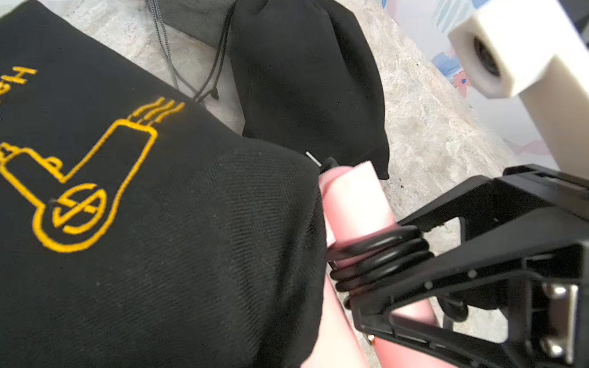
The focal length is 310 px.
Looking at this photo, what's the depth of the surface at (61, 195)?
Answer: 11.5 centimetres.
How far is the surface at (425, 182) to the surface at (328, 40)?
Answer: 24.1 centimetres.
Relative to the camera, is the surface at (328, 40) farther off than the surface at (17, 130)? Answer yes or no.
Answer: Yes.
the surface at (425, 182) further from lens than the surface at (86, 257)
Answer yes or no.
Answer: Yes.
